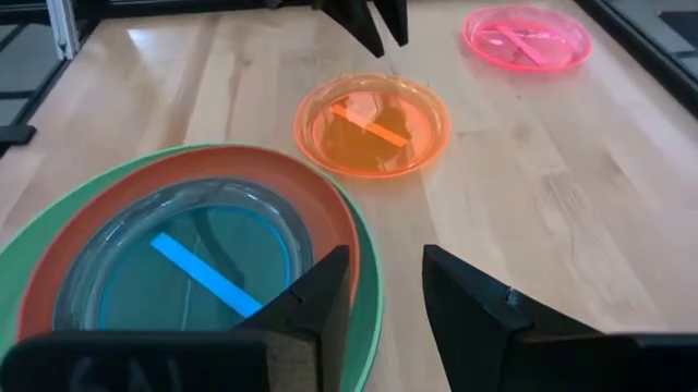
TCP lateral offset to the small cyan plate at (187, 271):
left by 12.1 centimetres
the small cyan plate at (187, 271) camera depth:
23.7 centimetres
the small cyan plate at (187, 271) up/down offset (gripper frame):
down by 7.4 centimetres
